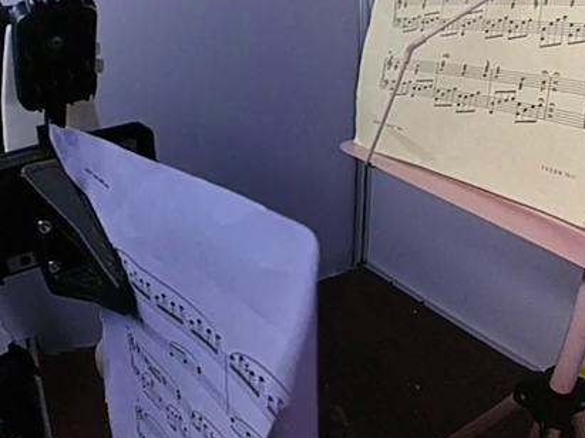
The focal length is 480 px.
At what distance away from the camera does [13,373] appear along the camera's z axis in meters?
0.55

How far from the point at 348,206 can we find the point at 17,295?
704mm

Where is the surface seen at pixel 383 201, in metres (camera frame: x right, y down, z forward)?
(0.195, -0.037, 1.024)

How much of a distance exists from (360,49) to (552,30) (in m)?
0.78

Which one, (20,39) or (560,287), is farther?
(560,287)

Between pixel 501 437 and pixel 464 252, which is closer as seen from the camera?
pixel 501 437

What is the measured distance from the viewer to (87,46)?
177mm

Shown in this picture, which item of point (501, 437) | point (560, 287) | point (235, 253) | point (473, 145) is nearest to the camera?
point (235, 253)

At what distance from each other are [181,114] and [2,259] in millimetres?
639

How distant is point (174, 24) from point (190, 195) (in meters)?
0.71

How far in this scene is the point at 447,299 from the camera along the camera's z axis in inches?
35.56

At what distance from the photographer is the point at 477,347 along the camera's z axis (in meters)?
0.79

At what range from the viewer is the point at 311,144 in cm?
96.5

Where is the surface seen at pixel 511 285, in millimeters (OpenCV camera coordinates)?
(373, 120, 765)

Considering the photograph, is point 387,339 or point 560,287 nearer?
point 560,287

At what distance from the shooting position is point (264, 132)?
35.43 inches

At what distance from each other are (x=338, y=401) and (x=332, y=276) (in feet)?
1.24

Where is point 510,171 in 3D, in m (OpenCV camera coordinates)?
(0.120, -0.025, 0.248)

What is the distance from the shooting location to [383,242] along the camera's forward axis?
104.9 centimetres

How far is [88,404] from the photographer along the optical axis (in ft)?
2.18

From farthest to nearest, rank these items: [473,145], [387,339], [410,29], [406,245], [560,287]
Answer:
[406,245], [387,339], [560,287], [410,29], [473,145]

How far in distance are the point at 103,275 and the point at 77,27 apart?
9.6 cm

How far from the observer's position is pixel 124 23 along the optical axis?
69.6 cm
